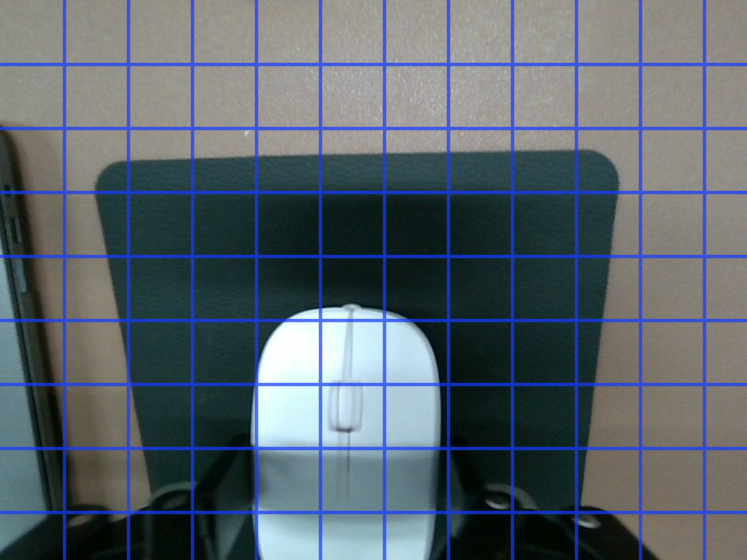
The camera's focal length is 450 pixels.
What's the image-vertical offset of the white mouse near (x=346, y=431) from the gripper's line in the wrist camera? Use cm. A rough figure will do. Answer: 2 cm up
